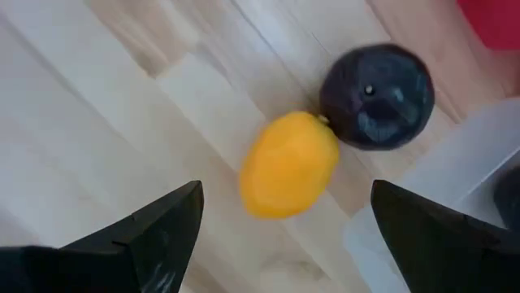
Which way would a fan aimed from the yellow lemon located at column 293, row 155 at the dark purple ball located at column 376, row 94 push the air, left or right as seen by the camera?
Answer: Right.
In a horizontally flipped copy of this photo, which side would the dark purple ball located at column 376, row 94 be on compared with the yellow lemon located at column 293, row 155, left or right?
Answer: Left.
